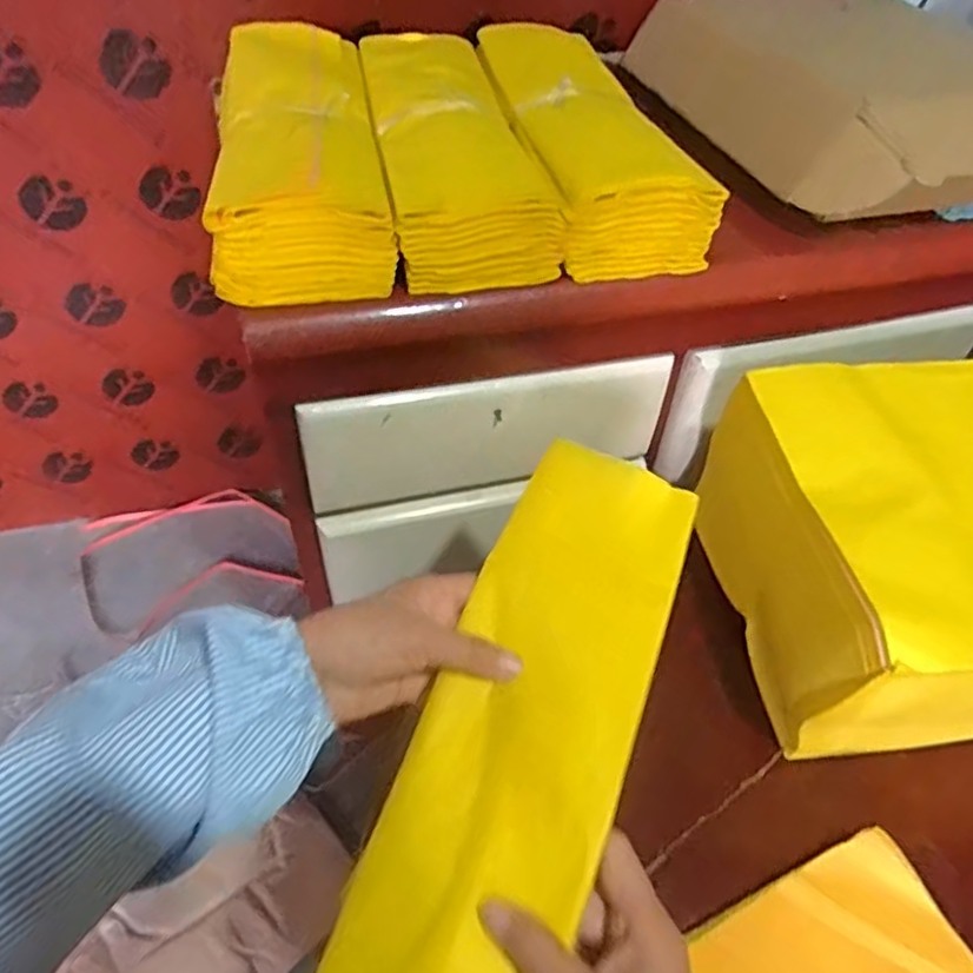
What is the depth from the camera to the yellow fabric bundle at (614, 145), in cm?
66.4
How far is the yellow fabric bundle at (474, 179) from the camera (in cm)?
64.7
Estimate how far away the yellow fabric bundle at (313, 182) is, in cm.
61.9
